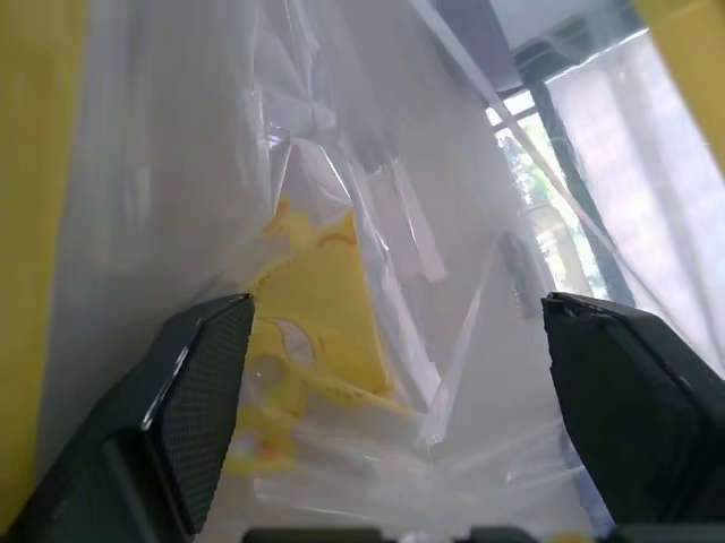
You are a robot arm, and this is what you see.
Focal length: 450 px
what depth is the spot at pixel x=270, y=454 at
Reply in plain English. Looks like 104 millimetres.
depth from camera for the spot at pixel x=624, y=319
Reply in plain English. It's roughly 75 millimetres from the lens.
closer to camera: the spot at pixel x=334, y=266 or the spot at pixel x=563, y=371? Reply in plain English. That would be the spot at pixel x=563, y=371.
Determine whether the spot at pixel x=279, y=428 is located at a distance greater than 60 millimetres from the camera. Yes.
